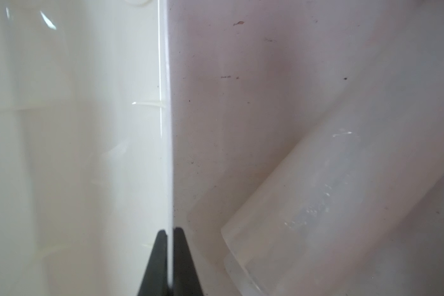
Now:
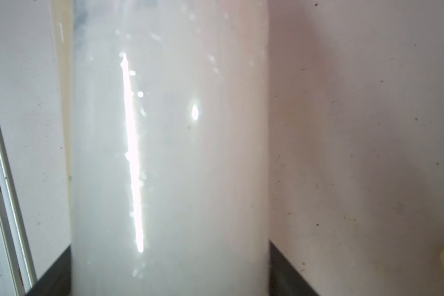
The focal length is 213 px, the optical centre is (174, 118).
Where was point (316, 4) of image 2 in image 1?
[343, 78]
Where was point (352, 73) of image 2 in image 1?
[371, 150]
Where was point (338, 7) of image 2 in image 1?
[365, 86]
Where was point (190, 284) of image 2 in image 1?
moved
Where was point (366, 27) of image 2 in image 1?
[390, 110]
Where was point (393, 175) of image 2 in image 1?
[405, 265]
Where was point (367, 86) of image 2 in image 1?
[385, 166]
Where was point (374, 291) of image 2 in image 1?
out of view
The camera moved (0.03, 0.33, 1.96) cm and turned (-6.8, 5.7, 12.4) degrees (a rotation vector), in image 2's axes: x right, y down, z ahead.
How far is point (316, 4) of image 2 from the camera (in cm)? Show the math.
In image 1: (343, 78)
Lens distortion: small, but non-square pixels can throw off triangulation
Depth ≈ 18.3 cm
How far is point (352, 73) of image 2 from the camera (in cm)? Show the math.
In image 1: (371, 150)
Lens distortion: small
With the camera's turn undone = (371, 150) rotated by (6.8, -5.7, -12.4) degrees = (335, 86)
Disparity in x = 335 - 352 = -17 px
Pixels from centre = 335 - 174 = 161 px
Depth = (focal length · move right - pixels from centre · move ahead) / disparity = (213 · 0.03 - 161 · 1.96) / (-17) = (6.39 - 315.56) / (-17) = -309.17 / (-17) = 18.2 cm
